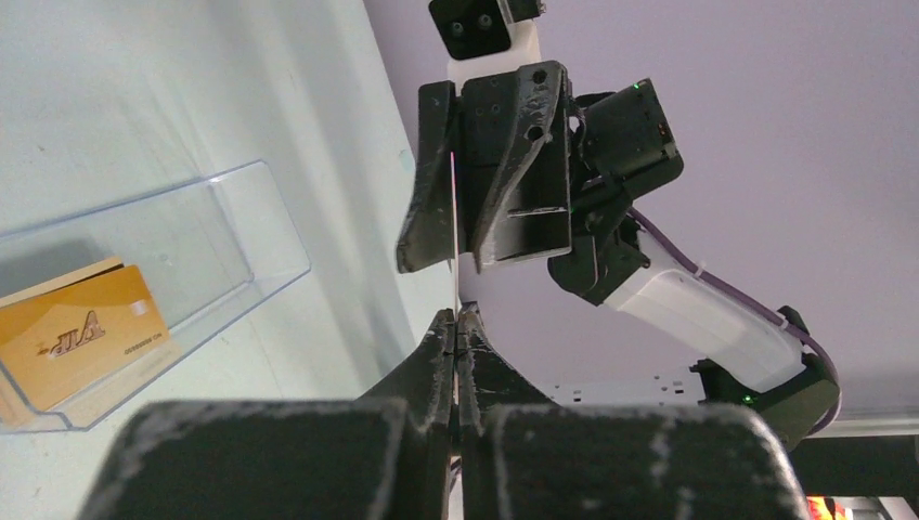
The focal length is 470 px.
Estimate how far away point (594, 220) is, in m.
0.343
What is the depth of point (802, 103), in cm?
61.8
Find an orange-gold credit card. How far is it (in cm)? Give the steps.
Position in the image: (81, 329)
Endpoints: (52, 292), (88, 384)
Apparent size = √((88 - 52)² + (384 - 292)²) = 99 px
Actual size ≈ 5.5 cm
Distance = focal length · actual size / apparent size = 470 · 5.5 / 99 = 26.1 cm
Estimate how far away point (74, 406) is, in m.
0.264
